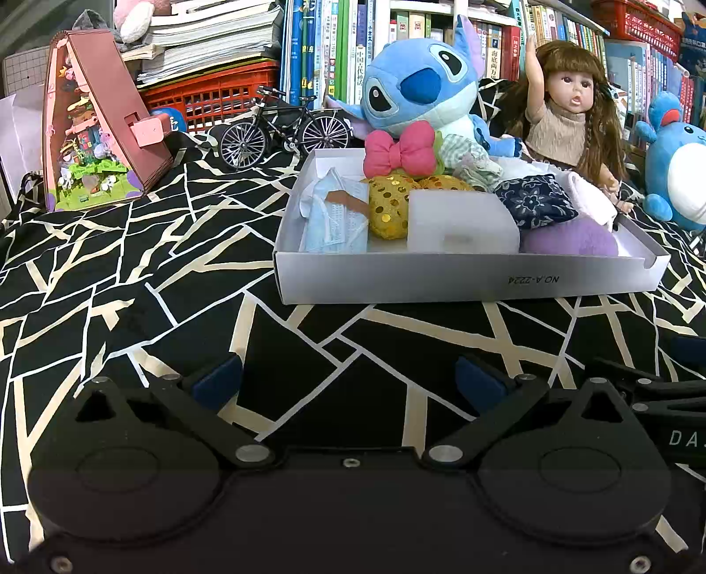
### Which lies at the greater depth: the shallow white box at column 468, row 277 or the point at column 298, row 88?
point at column 298, row 88

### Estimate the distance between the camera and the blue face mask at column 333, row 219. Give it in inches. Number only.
8.4

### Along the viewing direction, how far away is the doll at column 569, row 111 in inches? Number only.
12.8

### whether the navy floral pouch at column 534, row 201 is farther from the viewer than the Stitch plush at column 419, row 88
No.

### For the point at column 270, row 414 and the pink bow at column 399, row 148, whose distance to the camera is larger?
pink bow at column 399, row 148

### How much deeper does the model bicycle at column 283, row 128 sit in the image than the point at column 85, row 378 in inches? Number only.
10.7

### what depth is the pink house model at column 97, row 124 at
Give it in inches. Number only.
11.2

